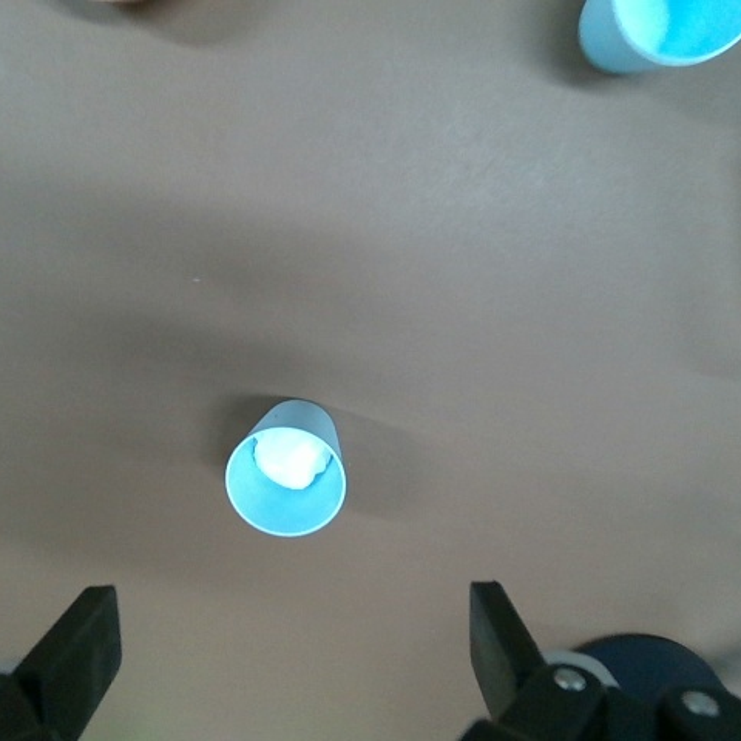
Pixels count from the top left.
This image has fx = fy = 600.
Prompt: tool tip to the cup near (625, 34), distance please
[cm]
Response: 31.4

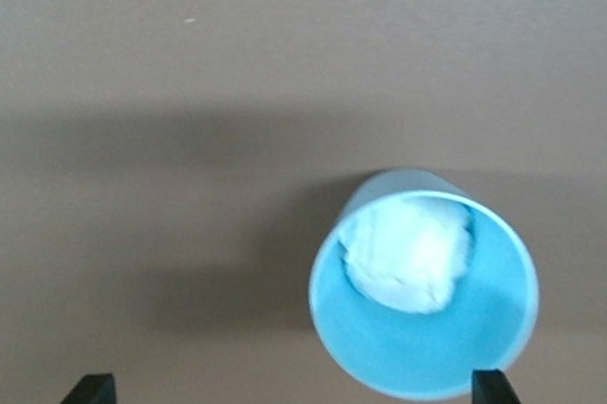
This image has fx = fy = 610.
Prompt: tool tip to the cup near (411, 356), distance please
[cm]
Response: 8.2

